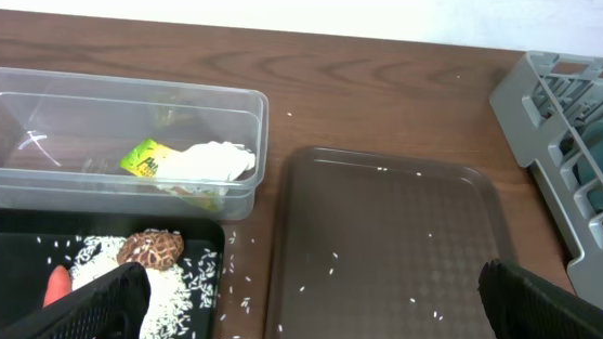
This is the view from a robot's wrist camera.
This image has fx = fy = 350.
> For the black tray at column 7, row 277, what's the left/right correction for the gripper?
left by 0.304 m
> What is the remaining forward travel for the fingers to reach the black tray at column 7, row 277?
0.182 m
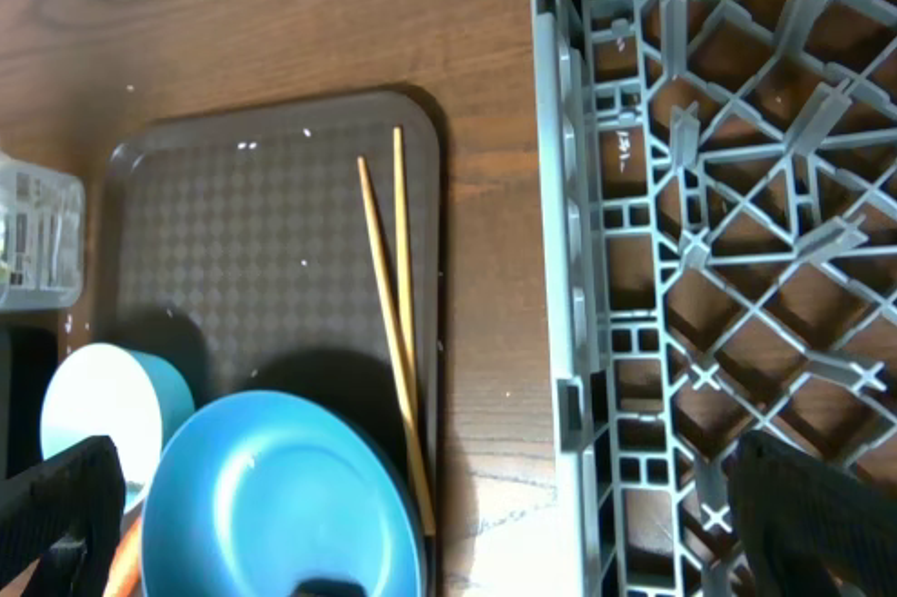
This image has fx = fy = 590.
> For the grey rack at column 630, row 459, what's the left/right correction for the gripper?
right by 0.104 m
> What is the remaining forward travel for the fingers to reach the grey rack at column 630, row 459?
0.166 m
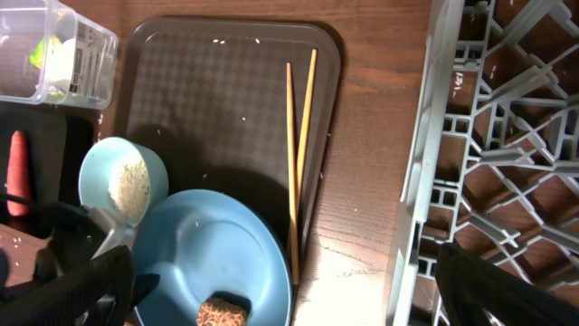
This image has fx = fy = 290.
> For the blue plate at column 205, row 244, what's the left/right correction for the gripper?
left by 0.102 m
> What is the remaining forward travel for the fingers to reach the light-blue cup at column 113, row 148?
0.274 m
